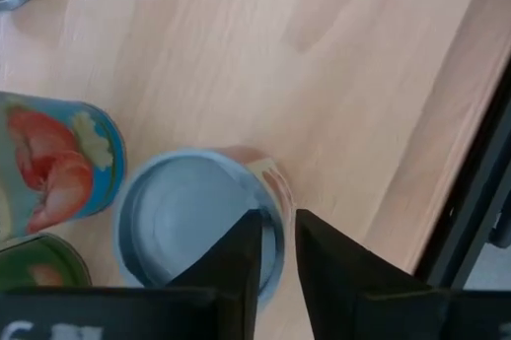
Work out how the tool tip must move in its own frame to touch the tomato can seen at x=194, y=188. Give it in m.
Answer:
0.030 m left, 0.004 m up, 0.018 m forward.
What's the fingertip-to-target distance if the target is the tomato-labelled can seen at x=28, y=157 (m)?
Answer:
0.094 m.
